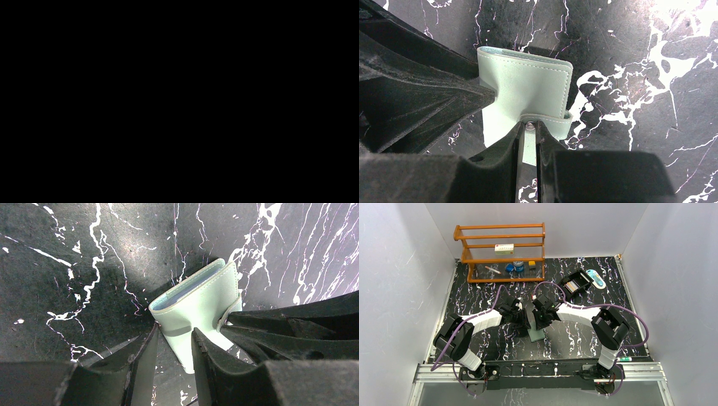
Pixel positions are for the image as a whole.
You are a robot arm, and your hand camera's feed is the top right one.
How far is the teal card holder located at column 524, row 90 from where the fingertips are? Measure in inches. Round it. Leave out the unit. 1
